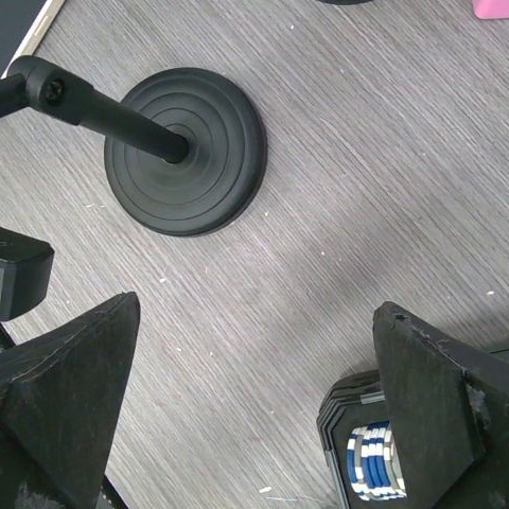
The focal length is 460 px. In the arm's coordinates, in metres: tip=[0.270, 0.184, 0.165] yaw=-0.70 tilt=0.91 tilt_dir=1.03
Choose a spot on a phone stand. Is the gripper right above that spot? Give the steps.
Phone stand: pixel (186, 135)
Spot straight below the gripper: (306, 285)
Offset right in the picture ≈ -0.077 m
Offset up in the picture ≈ 0.099 m
Picture right, in the arm's axes = (cos(yaw), sin(yaw)) = (cos(-0.70), sin(-0.70)) = (0.765, -0.644)
Picture up, in the arm's axes = (-sin(yaw), cos(yaw)) = (0.644, 0.765)
Move = offset right * picture right + offset up * picture up = -0.077 * (0.765, -0.644) + 0.099 * (0.644, 0.765) = (0.005, 0.125) m
New position = tip + move = (0.270, 0.184) + (0.005, 0.125) = (0.275, 0.309) m
Length of the move = sqrt(0.005^2 + 0.125^2) = 0.125 m
Lined up (within 0.02 m)? 0.125 >= 0.02, so no
